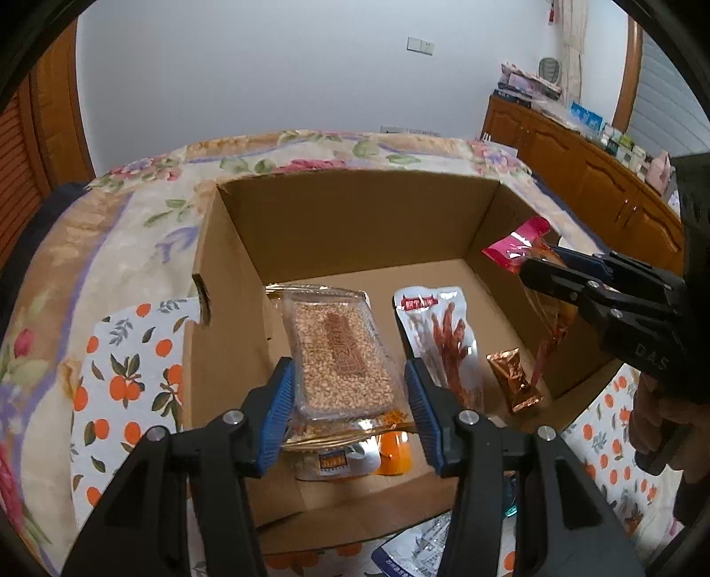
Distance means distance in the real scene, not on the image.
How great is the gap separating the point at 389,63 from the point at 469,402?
65.62 inches

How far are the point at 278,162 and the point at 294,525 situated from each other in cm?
66.3

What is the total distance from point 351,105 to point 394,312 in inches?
58.75

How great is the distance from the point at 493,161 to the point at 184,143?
5.000 feet

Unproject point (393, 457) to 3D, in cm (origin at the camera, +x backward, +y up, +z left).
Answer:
(-17.7, -12.2, -3.0)

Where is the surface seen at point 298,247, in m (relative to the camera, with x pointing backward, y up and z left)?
(-0.267, 0.047, 0.054)

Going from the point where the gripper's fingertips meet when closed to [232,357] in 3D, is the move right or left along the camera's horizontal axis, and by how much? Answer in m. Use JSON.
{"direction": "left", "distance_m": 0.071}

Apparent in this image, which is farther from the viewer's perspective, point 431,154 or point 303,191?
point 431,154

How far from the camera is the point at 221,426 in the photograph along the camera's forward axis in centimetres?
6.9

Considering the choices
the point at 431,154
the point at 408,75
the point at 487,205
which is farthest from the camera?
the point at 408,75

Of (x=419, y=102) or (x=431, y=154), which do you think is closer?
(x=431, y=154)

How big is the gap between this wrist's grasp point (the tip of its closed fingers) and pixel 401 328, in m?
0.141

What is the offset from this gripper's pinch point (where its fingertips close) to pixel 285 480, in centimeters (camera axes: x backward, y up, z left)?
(-1.5, -8.7, 4.4)

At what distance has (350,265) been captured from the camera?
0.305 m

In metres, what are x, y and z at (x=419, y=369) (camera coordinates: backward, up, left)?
(-0.108, -0.031, -0.028)

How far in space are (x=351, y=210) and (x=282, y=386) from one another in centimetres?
19.6

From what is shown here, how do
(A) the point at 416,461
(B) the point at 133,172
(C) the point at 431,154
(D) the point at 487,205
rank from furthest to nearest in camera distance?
(C) the point at 431,154 → (B) the point at 133,172 → (D) the point at 487,205 → (A) the point at 416,461

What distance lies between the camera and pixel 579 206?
980 mm

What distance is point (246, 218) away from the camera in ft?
0.736

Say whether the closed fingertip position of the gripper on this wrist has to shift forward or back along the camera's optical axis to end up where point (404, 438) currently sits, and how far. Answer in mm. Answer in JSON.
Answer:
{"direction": "forward", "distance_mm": 57}

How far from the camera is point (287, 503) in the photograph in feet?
0.414

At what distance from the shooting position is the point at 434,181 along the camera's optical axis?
0.830ft

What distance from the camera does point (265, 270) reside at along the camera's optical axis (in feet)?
0.902

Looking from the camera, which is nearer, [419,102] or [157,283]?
[157,283]

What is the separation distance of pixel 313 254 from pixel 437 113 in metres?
1.709

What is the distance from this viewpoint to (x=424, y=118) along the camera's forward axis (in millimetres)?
1436

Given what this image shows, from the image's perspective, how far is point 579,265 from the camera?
5.45 inches
